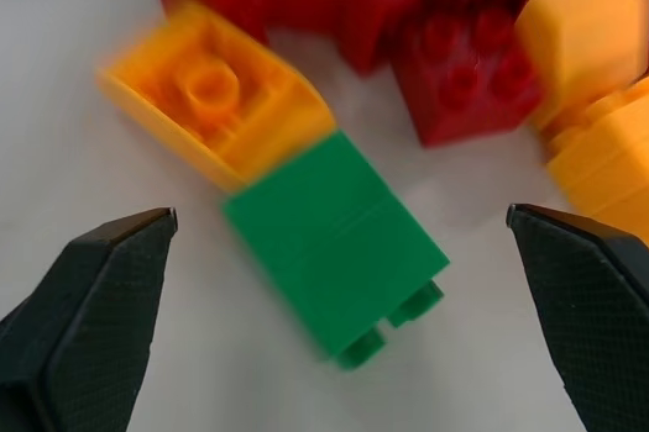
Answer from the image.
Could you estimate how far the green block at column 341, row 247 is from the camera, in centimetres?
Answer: 11.3
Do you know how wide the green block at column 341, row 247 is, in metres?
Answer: 0.049
